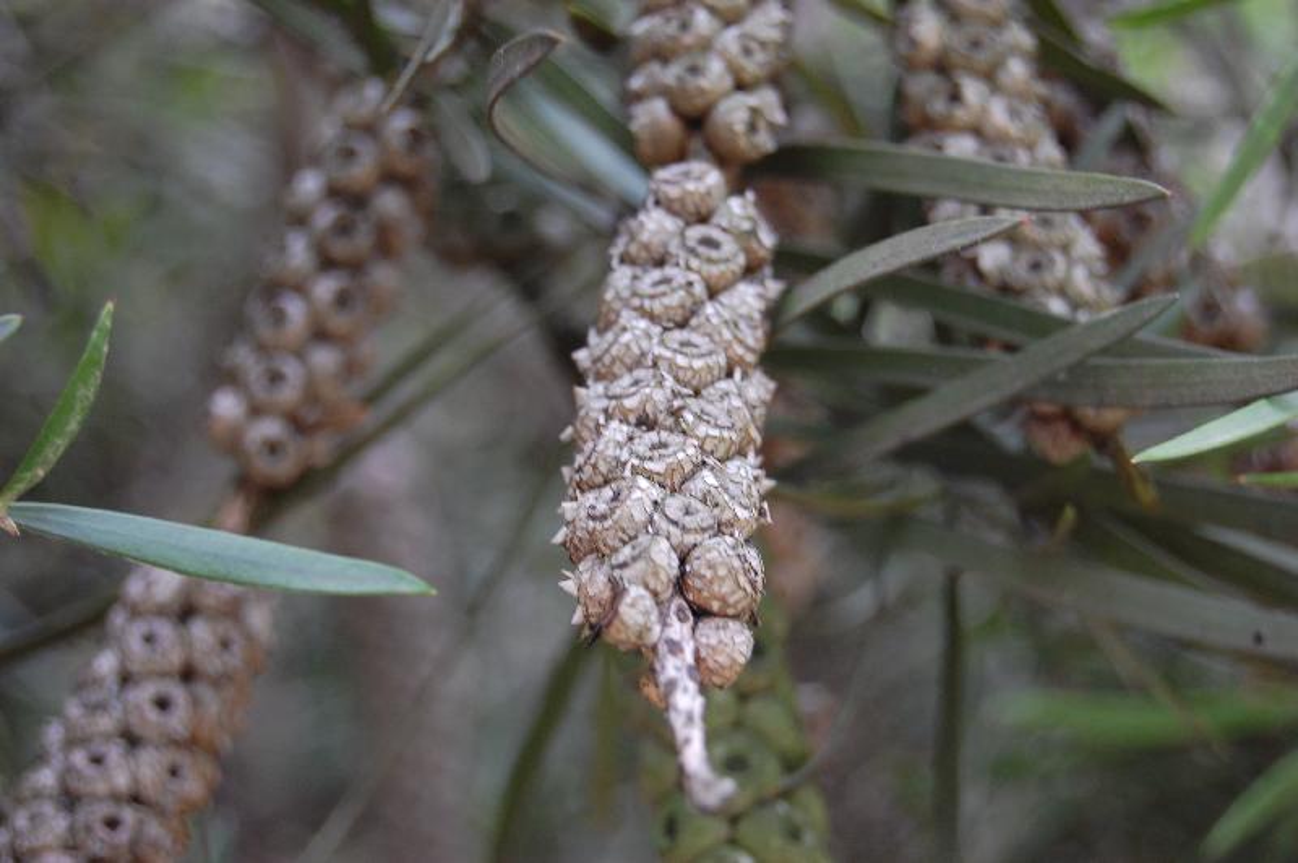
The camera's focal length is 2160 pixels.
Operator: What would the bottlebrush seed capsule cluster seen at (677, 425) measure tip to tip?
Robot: The longest side of the bottlebrush seed capsule cluster seen at (677, 425) is approximately 1.6 inches.
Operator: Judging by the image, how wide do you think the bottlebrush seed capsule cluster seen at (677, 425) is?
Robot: The span of the bottlebrush seed capsule cluster seen at (677, 425) from edge to edge is 0.6 inches.
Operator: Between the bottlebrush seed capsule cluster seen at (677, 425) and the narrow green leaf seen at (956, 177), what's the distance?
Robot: As the crow flies, the bottlebrush seed capsule cluster seen at (677, 425) to the narrow green leaf seen at (956, 177) is 1.7 inches.
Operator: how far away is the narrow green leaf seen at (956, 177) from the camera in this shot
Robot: The camera sees the narrow green leaf seen at (956, 177) at a depth of 7.9 inches.
